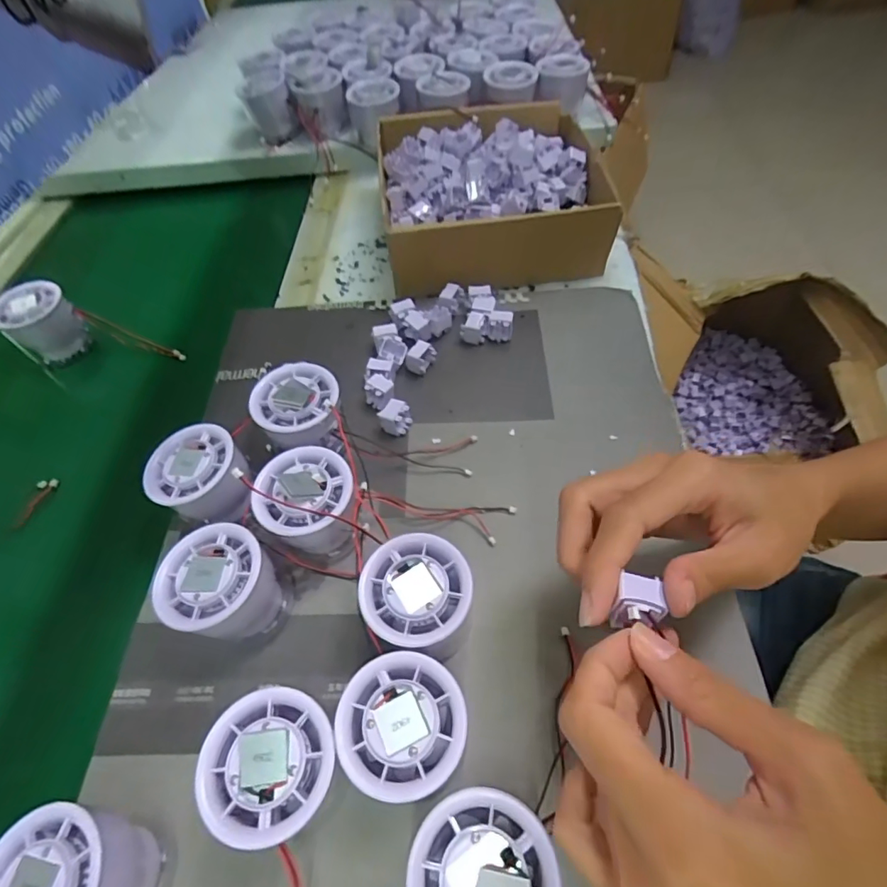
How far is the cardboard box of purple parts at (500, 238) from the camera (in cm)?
49.9
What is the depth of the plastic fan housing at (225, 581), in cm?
28.7
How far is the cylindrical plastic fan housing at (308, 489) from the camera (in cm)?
31.0
